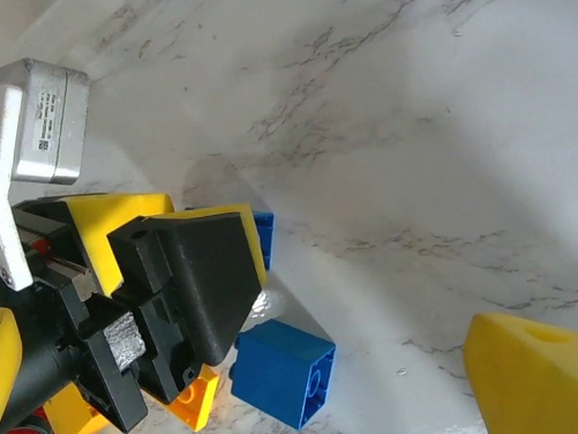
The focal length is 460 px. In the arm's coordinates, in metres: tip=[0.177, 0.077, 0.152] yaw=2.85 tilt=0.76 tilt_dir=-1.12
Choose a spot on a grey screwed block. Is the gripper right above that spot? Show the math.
Grey screwed block: pixel (45, 122)
Spot straight below the gripper: (409, 264)
Error right in the image ≈ -0.087 m
Error up in the image ≈ 0.055 m
Image right, in the arm's axes = (cos(yaw), sin(yaw)) = (cos(2.85), sin(2.85)) = (-0.958, 0.287)
Image up, in the arm's axes = (-sin(yaw), cos(yaw)) = (-0.287, -0.958)
Move = error right · image right + error up · image up = -0.087 · (-0.958, 0.287) + 0.055 · (-0.287, -0.958) = (0.068, -0.078) m
Target = tip + move = (0.177, 0.077) + (0.068, -0.078) = (0.245, -0.001) m
Length of the move = √(0.068² + (-0.078)²) = 0.103 m
Lined up (within 0.02 m)? 0.103 ≥ 0.02, so no
